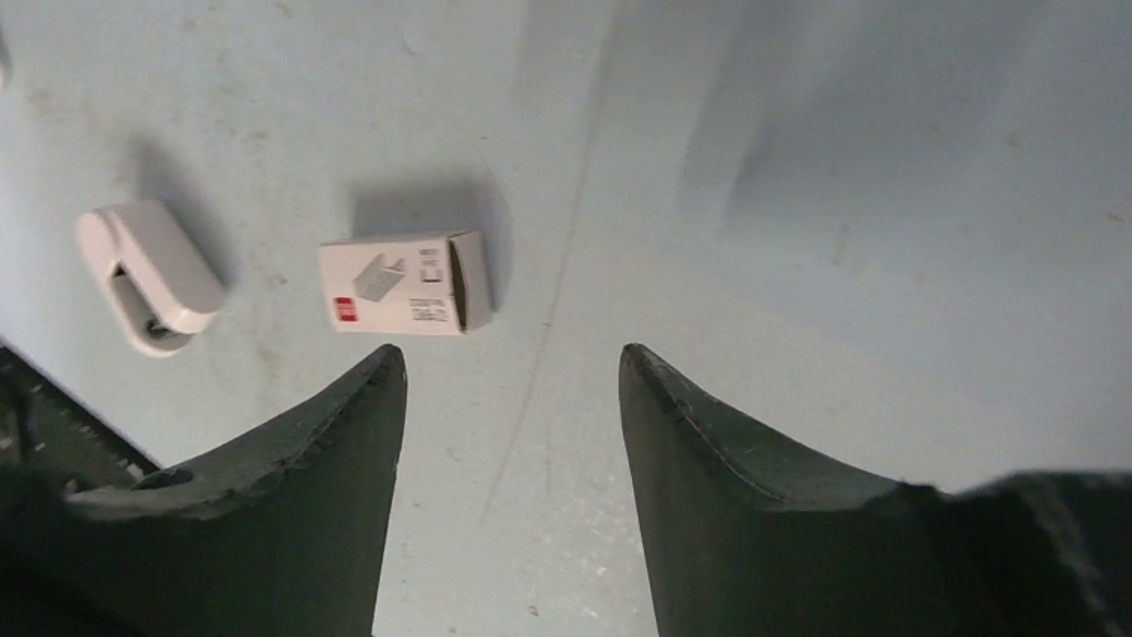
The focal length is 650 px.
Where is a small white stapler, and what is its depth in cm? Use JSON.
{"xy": [150, 272], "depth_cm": 25.4}
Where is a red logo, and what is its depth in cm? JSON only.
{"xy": [346, 310], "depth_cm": 21.6}
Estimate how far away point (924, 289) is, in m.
0.145
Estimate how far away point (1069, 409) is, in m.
0.137
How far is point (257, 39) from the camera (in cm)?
22.7
